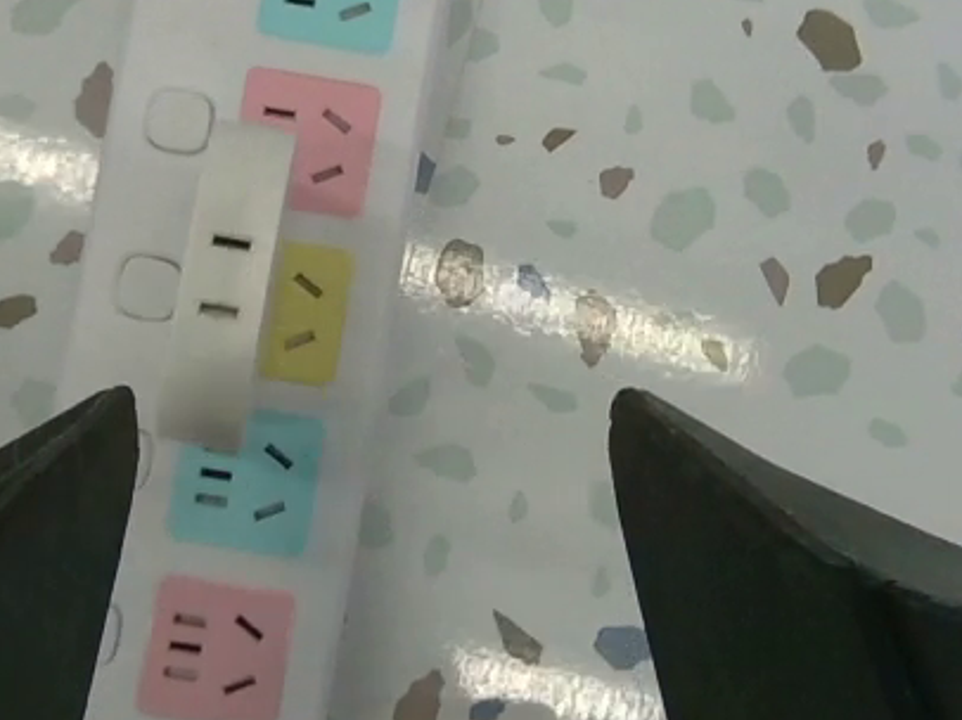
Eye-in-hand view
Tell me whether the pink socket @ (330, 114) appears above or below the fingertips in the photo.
above
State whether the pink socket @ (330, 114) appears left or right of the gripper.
left
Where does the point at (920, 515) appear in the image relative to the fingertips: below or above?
below
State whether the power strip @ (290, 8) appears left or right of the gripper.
left
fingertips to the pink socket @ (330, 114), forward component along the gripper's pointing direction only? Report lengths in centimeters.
10.1
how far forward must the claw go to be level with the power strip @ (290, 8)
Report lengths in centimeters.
12.3
